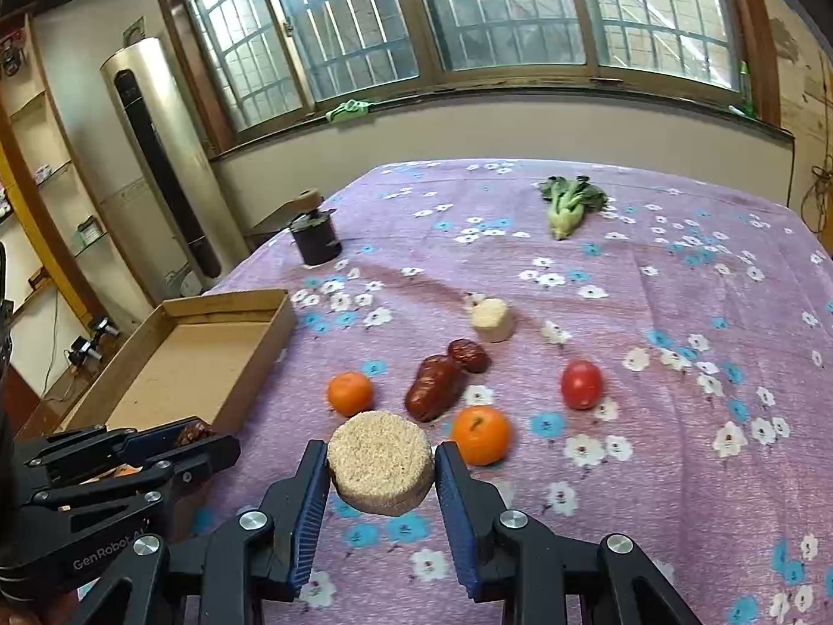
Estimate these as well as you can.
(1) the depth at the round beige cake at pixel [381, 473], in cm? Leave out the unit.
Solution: 10.4
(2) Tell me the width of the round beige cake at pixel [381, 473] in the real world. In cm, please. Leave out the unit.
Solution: 3.2
